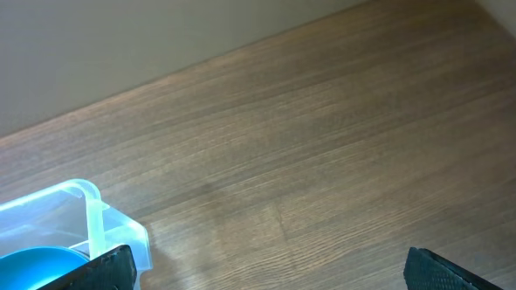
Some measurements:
In the left-right direction, the blue bowl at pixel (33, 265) is displaced from the claw by 28.8 centimetres to the left.
The container at pixel (61, 217) is positioned to the gripper's left.
Looking down the gripper's axis, the fingertips are behind the container at pixel (61, 217) by 18.6 centimetres.
